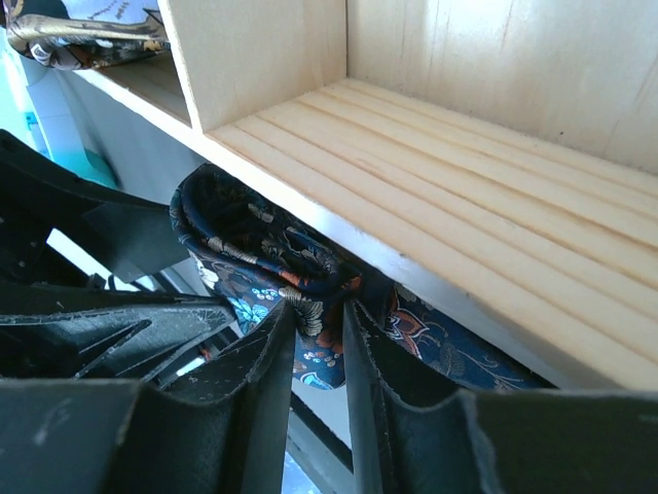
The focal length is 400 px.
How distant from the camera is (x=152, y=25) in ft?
0.261

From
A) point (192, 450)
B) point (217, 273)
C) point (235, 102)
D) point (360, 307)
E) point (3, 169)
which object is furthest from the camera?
point (3, 169)

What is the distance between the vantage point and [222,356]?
0.091m

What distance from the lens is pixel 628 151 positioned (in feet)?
0.230

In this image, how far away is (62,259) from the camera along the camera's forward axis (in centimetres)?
21.9

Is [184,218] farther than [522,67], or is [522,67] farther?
[184,218]

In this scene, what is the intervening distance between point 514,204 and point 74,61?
0.124m

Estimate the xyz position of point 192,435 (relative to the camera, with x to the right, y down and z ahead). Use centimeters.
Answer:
(-1.5, 2.1, 4.5)

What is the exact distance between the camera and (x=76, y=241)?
215 mm

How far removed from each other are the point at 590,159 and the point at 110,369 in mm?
198

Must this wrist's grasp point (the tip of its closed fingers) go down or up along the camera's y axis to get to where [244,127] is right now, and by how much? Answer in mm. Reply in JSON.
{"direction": "up", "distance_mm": 47}

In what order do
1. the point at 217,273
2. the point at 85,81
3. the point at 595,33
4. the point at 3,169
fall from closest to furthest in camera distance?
the point at 595,33 < the point at 217,273 < the point at 3,169 < the point at 85,81

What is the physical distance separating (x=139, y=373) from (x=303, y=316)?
0.313 ft

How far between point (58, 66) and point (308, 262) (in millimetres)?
95

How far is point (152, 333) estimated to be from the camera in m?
0.174

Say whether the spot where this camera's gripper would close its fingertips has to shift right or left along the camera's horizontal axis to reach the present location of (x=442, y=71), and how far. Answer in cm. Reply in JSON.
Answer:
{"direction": "right", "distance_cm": 2.9}

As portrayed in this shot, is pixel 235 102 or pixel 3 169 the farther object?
pixel 3 169

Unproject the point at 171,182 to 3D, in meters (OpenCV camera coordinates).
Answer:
(-0.113, -0.049, 0.288)

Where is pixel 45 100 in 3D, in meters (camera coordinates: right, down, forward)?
(-0.254, -0.135, 0.358)

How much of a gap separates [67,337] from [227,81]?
137 millimetres

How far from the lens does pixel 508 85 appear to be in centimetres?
7.9

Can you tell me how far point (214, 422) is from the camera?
0.044 metres

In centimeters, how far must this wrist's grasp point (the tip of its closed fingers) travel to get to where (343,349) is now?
1.9

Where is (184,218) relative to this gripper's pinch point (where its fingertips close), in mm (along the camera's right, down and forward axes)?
(-54, -33, 11)

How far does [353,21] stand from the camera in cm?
9.9

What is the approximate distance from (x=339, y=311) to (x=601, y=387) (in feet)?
0.330

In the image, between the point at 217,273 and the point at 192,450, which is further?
the point at 217,273
